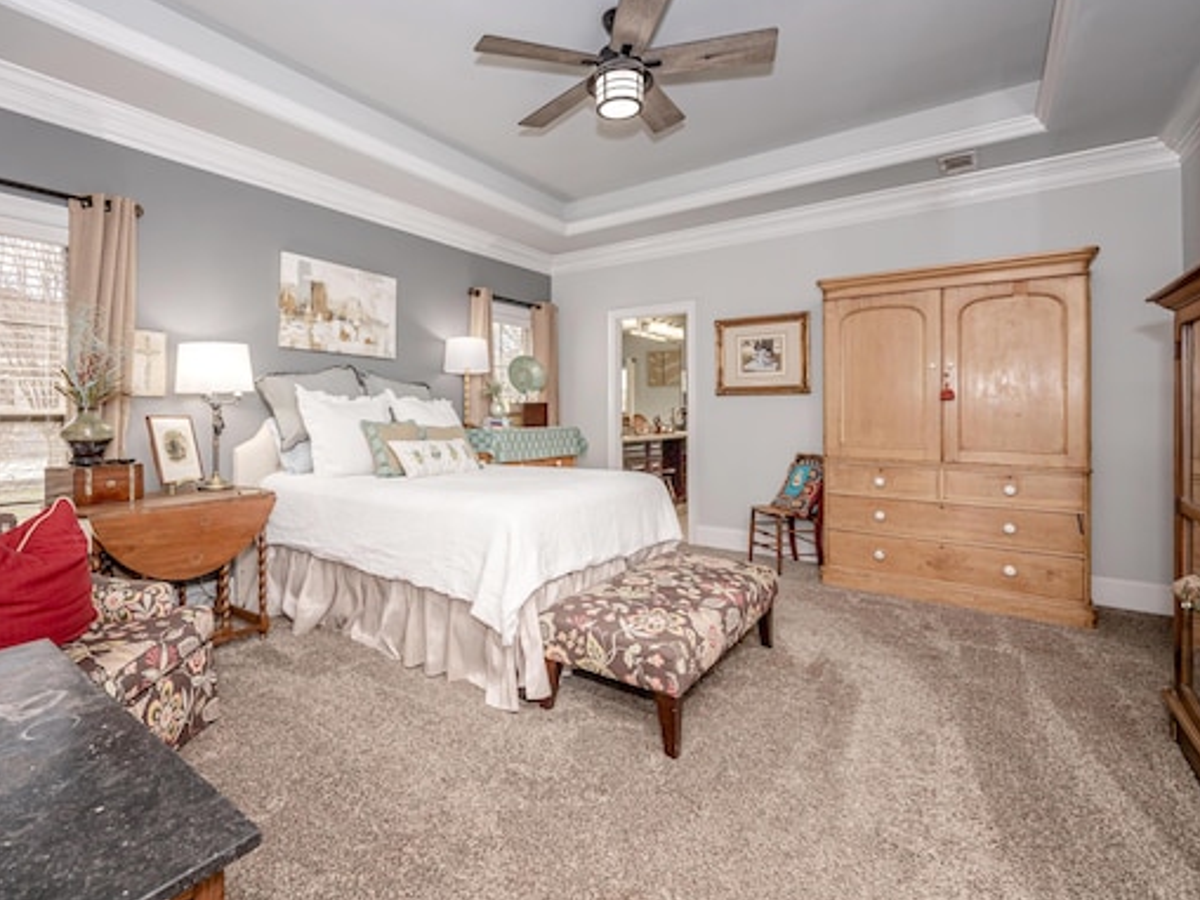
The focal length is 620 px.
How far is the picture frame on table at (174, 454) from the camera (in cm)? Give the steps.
Endpoints: (167, 415), (182, 485)
Real size: about 34.6 cm
Size in the image = sqrt((182 - 167)^2 + (485 - 415)^2) = 72 px
Distance from the camera = focal length * real size / size in the image = 620 * 34.6 / 72 = 297.9 cm
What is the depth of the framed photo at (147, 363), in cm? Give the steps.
Endpoints: (150, 330), (148, 397)
Real size: about 33.0 cm
Size in the image = sqrt((150 - 148)^2 + (397 - 330)^2) = 67 px
Distance from the camera = focal length * real size / size in the image = 620 * 33.0 / 67 = 305.4 cm
